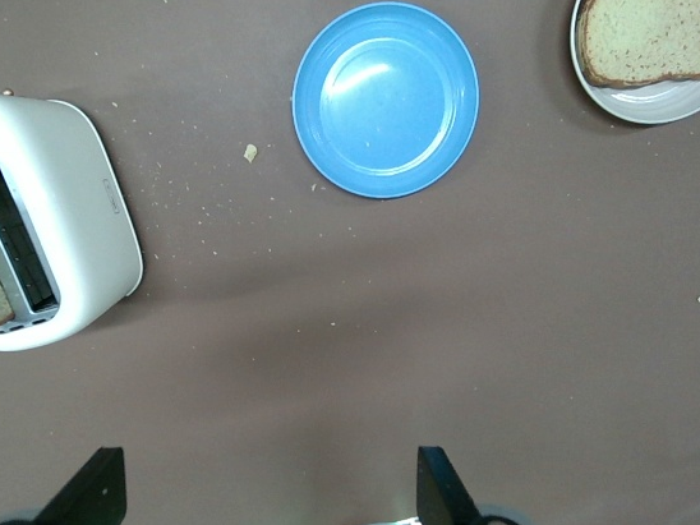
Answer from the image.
Query: Going to the toaster and then back again, does the gripper move rightward first, in the camera's view?
Result: no
Query: Does the left half of the photo contain less or more of the toaster than the right half?
Result: more
